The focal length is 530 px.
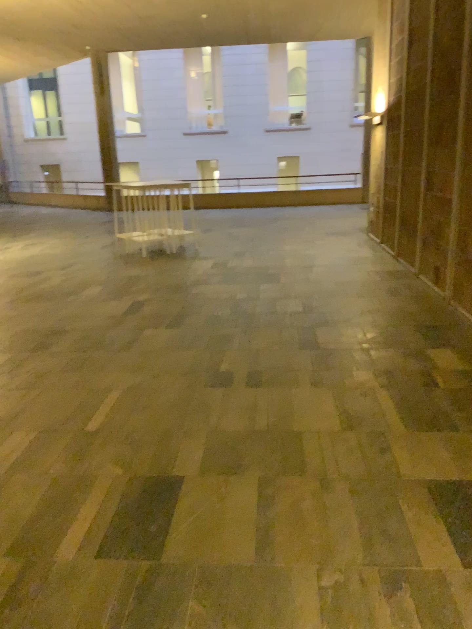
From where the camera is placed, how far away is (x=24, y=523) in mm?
2373

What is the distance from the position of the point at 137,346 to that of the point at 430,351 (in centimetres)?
242

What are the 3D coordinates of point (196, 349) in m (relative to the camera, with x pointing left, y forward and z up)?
(0.33, 4.47, -0.35)

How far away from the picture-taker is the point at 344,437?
2992 mm

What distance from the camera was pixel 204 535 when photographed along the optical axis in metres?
2.24

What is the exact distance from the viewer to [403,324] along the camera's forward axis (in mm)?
4824

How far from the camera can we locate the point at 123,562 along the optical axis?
6.91 feet

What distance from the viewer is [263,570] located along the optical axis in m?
2.04

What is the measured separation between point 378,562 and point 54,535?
1365 mm

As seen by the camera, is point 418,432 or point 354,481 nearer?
point 354,481

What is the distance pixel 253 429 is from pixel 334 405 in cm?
60

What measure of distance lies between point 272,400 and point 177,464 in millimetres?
923

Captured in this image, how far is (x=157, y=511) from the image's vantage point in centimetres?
241

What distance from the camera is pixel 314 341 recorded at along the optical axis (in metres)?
4.53

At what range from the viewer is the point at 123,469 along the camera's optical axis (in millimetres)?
2750

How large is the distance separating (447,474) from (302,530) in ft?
2.83

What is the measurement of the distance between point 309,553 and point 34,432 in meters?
1.86

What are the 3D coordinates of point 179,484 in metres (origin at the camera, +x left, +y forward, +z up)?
(0.28, 2.62, -0.88)

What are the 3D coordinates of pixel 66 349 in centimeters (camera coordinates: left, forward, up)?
(145, 453, -36)
